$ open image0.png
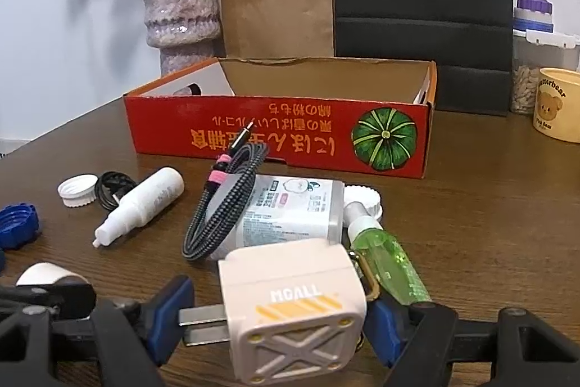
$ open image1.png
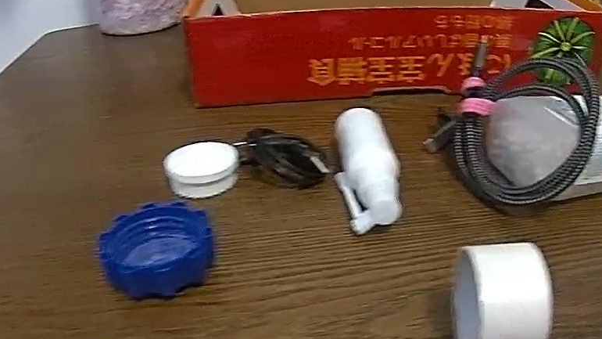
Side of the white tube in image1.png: right.
